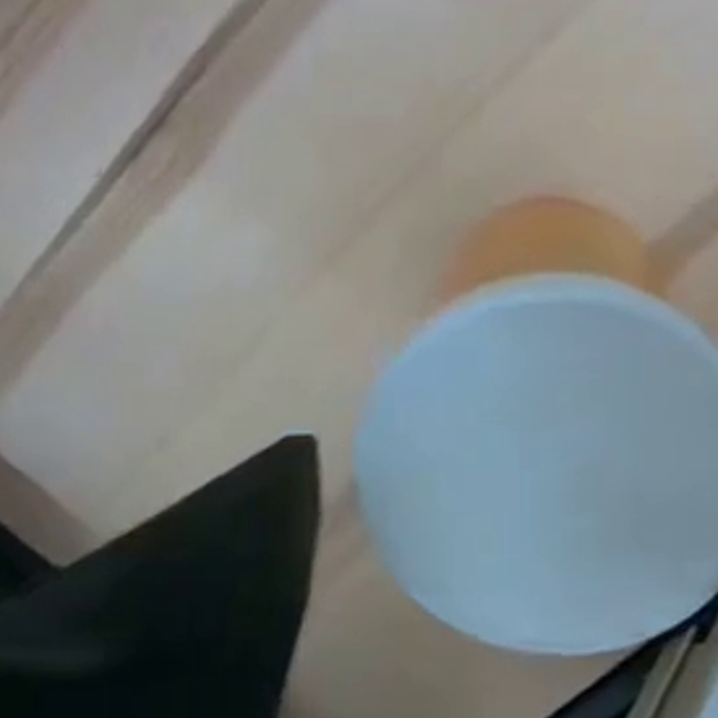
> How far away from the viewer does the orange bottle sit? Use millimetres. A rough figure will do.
Around 85mm.
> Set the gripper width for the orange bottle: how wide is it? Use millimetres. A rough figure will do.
Around 41mm, I'd say.
